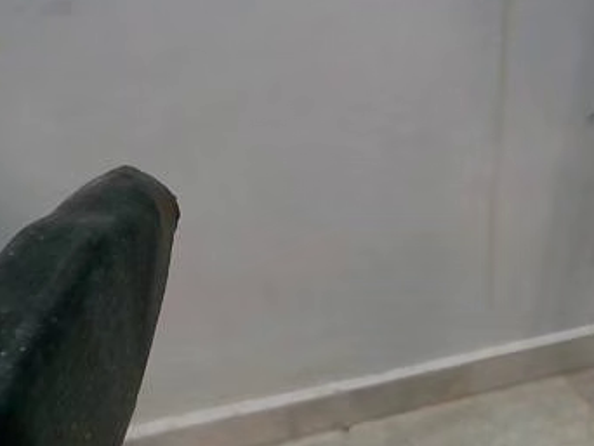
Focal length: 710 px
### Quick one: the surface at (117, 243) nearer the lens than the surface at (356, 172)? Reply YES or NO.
YES.

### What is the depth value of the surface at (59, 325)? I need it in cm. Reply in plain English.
6.7 cm or so.

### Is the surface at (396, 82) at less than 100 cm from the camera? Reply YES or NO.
YES.

